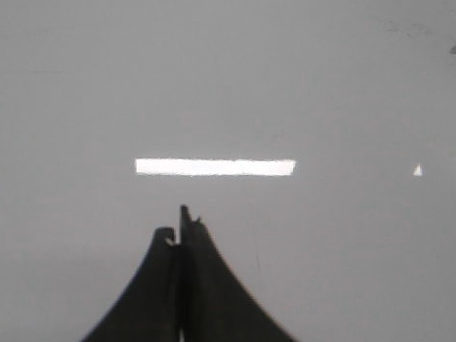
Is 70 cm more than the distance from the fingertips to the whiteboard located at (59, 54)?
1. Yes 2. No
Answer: 1. Yes
